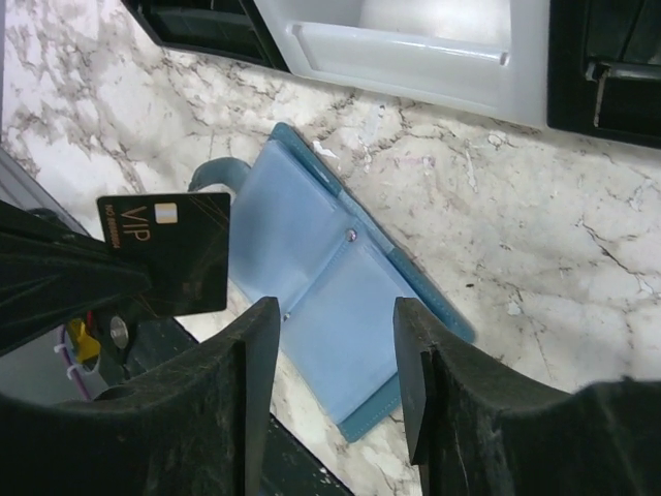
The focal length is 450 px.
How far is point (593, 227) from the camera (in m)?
0.17
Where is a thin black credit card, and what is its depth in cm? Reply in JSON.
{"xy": [164, 229], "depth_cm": 20.0}
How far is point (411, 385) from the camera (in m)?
0.12
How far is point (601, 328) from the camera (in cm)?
17.5
